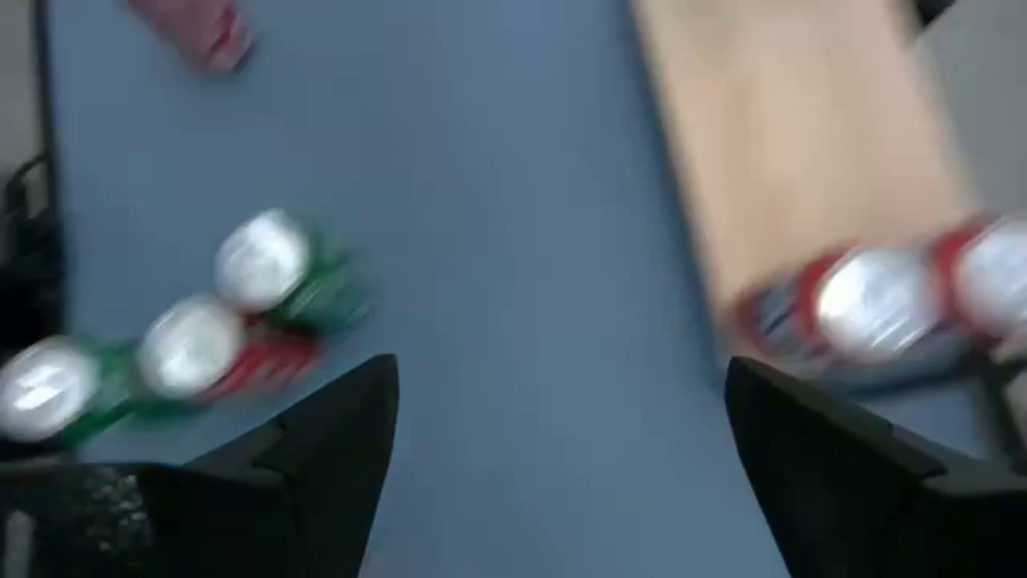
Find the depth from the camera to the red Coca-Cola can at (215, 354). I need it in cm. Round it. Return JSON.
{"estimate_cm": 31}
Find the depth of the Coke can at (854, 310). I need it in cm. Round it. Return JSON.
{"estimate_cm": 26}
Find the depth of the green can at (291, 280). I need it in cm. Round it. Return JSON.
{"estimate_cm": 31}
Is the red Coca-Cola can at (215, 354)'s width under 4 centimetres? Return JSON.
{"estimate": false}
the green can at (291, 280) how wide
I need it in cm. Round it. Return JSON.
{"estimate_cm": 6}
